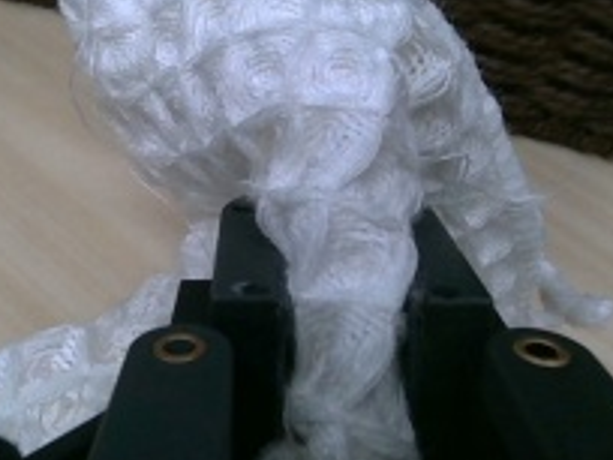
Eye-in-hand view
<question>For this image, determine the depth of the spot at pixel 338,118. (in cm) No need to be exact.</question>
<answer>The camera sees the spot at pixel 338,118 at a depth of 8 cm.</answer>
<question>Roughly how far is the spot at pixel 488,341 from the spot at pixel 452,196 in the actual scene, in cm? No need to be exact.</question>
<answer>The distance of the spot at pixel 488,341 from the spot at pixel 452,196 is about 4 cm.</answer>
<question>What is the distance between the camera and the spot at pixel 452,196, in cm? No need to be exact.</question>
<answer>The spot at pixel 452,196 has a depth from the camera of 11 cm.</answer>
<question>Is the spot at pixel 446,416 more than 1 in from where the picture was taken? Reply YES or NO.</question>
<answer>YES</answer>
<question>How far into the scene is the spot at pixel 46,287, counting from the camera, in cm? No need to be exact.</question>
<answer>The estimated depth of the spot at pixel 46,287 from the camera is 18 cm.</answer>
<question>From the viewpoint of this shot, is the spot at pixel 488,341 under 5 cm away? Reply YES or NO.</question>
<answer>NO</answer>
